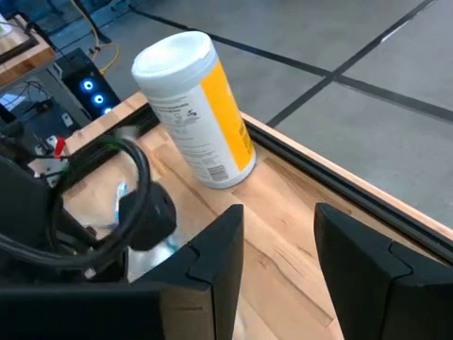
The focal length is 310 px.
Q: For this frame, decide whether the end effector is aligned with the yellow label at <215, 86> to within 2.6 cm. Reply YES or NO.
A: NO
